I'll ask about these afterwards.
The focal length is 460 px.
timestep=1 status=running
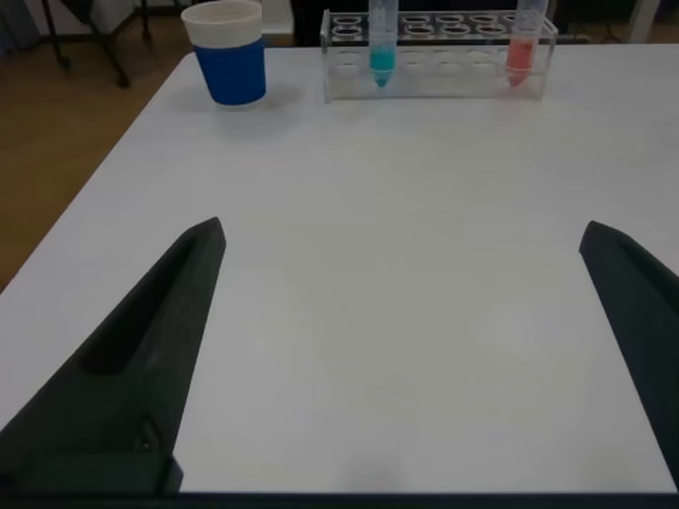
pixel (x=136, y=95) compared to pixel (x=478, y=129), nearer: pixel (x=478, y=129)
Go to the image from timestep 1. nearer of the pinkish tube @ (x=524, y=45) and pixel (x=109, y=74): the pinkish tube @ (x=524, y=45)
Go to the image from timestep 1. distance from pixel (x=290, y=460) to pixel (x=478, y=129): 13.9 inches
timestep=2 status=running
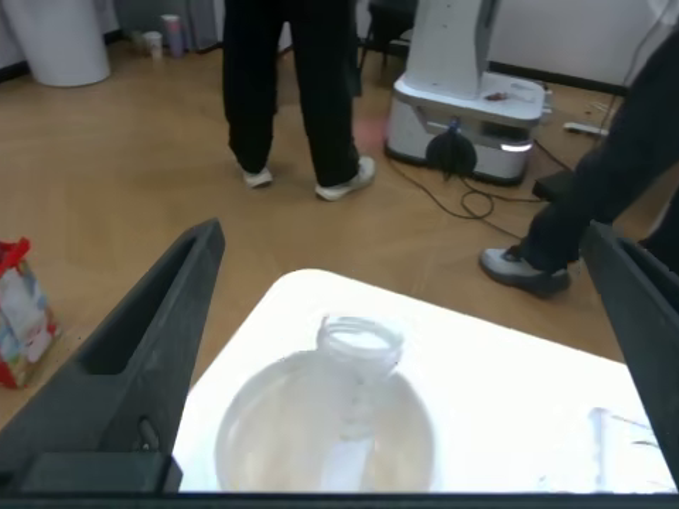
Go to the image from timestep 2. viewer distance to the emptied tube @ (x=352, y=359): 6.7 inches
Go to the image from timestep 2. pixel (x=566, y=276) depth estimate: 51.3 inches
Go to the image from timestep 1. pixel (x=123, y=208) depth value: 14.7 inches
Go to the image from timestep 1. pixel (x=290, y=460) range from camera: 8.8 inches
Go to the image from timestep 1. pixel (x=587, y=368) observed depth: 9.8 inches
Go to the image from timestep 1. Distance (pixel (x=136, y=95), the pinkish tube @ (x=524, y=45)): 85.8 inches
